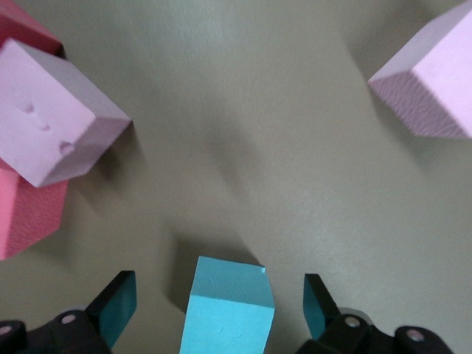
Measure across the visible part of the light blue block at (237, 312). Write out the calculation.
Physical size ≈ 5.8 cm
Edge pixels: (188, 304), (273, 318)
Apparent size = sqrt((273 - 188)^2 + (318 - 304)^2) = 86 px
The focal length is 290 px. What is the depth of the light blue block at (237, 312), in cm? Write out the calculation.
Depth = focal length * physical size / apparent size = 290 * 5.8 / 86 = 19.6 cm
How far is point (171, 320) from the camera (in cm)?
25.9
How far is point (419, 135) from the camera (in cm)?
23.2
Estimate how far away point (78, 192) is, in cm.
23.5
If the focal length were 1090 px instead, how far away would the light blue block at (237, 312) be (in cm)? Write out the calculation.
Depth = focal length * physical size / apparent size = 1090 * 5.8 / 86 = 73.5 cm
